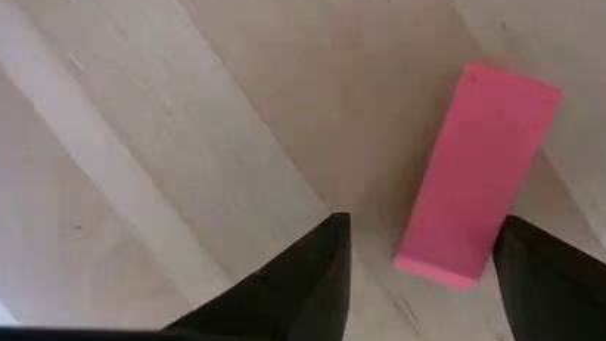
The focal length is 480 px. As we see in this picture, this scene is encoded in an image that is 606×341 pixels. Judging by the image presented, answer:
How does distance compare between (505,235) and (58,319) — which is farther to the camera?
(58,319)

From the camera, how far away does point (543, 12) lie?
0.09 m

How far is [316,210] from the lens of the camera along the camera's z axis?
0.358 ft

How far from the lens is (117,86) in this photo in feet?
0.37

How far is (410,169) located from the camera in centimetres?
10.2

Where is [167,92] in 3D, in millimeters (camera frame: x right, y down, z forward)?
(-29, -17, 110)

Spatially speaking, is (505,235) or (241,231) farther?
(241,231)

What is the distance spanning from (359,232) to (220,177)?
0.111 ft

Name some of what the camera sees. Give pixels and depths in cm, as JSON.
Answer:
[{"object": "pink eraser", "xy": [478, 174], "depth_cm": 9.0}]

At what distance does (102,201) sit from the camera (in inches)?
4.75

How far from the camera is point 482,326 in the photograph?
0.352 ft

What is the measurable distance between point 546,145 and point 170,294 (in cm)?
9.5

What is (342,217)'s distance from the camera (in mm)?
102

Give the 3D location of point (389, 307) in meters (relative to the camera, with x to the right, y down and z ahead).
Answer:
(0.021, 0.032, 0.111)

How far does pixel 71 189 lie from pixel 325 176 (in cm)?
6.2

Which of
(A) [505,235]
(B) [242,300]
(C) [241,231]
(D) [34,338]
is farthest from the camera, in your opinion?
(C) [241,231]

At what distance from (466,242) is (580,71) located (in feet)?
0.14

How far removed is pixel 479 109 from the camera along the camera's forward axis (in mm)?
86
